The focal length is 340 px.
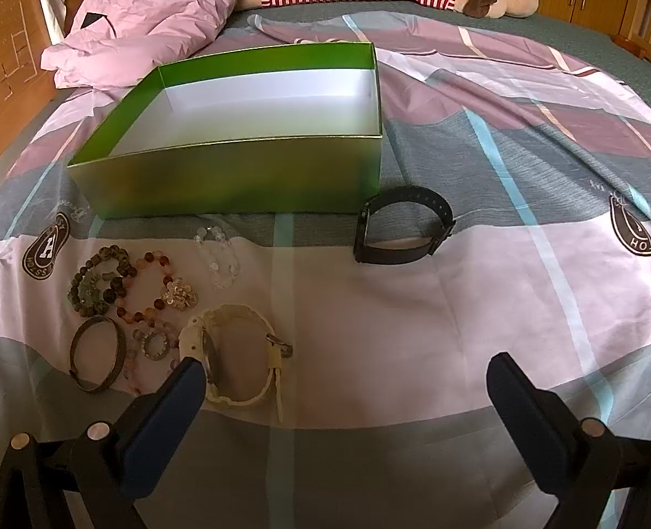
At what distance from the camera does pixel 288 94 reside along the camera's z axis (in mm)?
373

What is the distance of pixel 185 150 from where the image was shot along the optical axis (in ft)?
0.705

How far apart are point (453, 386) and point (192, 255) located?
210 mm

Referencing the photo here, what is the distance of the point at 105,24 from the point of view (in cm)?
44.7

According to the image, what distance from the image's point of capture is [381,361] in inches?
7.65

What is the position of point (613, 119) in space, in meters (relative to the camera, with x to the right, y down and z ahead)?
(0.464, -0.239, 0.358)

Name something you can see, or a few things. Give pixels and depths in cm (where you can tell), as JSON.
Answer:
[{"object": "metal bangle", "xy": [98, 354]}, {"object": "crumpled pink quilt", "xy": [151, 10], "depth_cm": 45.1}, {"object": "cream watch", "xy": [238, 360], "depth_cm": 20.1}, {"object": "open green box", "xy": [243, 179], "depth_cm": 23.8}, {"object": "amber bead bracelet", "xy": [148, 289]}, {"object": "black watch", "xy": [401, 231], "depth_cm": 25.0}]

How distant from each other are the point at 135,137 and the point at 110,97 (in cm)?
26.7

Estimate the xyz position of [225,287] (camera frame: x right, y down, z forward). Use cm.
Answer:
(-7.1, 1.6, 23.2)

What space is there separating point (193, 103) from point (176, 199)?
0.206 meters

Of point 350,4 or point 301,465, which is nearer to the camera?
point 301,465

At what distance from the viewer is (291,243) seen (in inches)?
9.85

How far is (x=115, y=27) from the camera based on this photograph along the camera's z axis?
0.457 metres

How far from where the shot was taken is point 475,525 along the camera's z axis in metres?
0.130

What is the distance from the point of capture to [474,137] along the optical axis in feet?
1.008

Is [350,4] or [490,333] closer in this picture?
[490,333]

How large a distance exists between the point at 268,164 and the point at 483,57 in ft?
1.633
